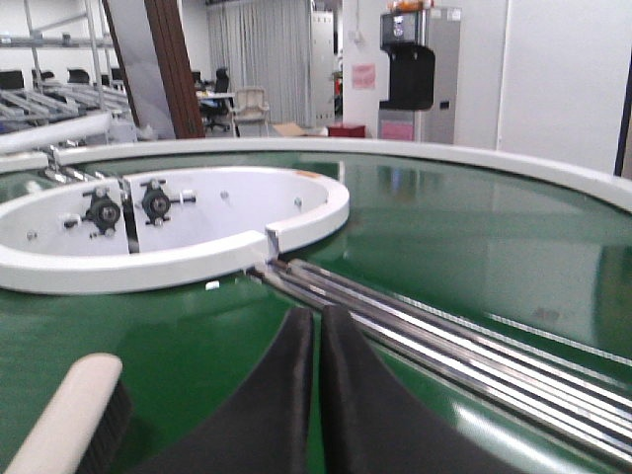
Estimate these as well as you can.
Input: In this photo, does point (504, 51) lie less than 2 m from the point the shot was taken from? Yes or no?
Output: no
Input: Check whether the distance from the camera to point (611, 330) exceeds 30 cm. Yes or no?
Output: yes
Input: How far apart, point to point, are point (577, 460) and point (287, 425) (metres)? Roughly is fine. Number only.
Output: 0.34
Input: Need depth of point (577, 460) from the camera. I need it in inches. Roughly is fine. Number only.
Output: 13
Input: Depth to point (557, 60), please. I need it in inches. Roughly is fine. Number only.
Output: 123
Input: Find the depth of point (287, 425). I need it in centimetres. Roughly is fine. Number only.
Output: 7
